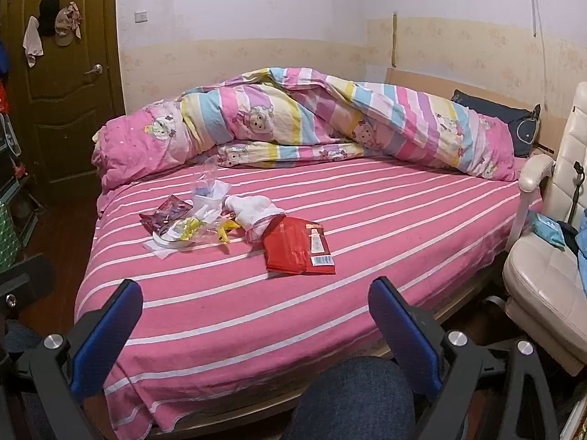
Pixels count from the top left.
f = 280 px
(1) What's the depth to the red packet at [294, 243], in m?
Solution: Maybe 0.551 m.
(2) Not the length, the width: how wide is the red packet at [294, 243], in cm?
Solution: About 13.1 cm, judging by the image.
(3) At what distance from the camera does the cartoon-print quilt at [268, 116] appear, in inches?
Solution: Around 35.9 in.
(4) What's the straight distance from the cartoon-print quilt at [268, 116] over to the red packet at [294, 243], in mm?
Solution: I'd say 520 mm.
